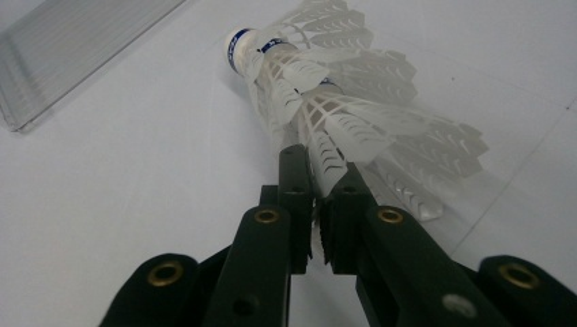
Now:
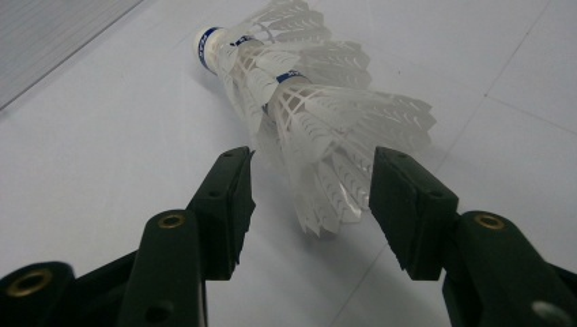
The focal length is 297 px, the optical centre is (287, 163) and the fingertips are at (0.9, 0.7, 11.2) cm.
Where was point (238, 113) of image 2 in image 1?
[262, 125]
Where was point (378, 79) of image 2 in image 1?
[427, 87]
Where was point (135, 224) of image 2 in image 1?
[152, 231]
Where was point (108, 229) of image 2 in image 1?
[125, 235]
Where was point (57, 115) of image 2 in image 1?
[94, 115]
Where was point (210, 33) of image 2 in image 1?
[240, 35]
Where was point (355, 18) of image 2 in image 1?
[404, 17]
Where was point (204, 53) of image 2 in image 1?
[234, 57]
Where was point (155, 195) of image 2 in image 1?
[174, 204]
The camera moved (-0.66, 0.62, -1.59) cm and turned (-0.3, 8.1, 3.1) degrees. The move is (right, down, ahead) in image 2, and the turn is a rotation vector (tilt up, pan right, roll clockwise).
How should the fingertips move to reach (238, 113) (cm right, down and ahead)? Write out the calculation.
In image 1: (262, 125)
Lens distortion: small
Without the rotation = (262, 125) rotated by (0.3, -8.1, -3.1) degrees = (217, 125)
Disparity in x = 217 − 238 = -21 px
Pixels from centre = 217 − 287 = -70 px
Depth = (focal length × move right − pixels from centre × move ahead) ÷ disparity = (297 × (-0.66) − (-70) × (-1.59)) ÷ (-21) = (-196.02 − 111.3) ÷ (-21) = -307.32 ÷ (-21) = 14.6 cm
Right of the camera = (x − centre x) × depth ÷ focal length = (238 − 287) × 14.6 ÷ 297 = -2.4 cm
Down from the camera = (y − centre y) × depth ÷ focal length = (113 − 163) × 14.6 ÷ 297 = -2.5 cm
Offset = (right, down, depth) − fingertips = (-2.4, -2.5, 14.6) − (0.9, 0.7, 11.2) = (-3.3, -3.2, 3.4) cm
Is that point where the fingertips would close? no
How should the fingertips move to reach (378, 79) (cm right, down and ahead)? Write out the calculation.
In image 1: (427, 87)
Lens distortion: small
Without the rotation = (427, 87) rotated by (0.3, -8.1, -3.1) degrees = (375, 83)
Disparity in y = 83 − 79 = 4 px, too small to triangulate
Depth by eye ≈ 16.6 cm
Right of the camera = (x − centre x) × depth ÷ focal length = (378 − 287) × 16.6 ÷ 297 = 5.1 cm
Down from the camera = (y − centre y) × depth ÷ focal length = (79 − 163) × 16.6 ÷ 297 = -4.7 cm
Offset = (right, down, depth) − fingertips = (5.1, -4.7, 16.6) − (0.9, 0.7, 11.2) = (4.2, -5.4, 5.4) cm
Is that point where the fingertips would close? no
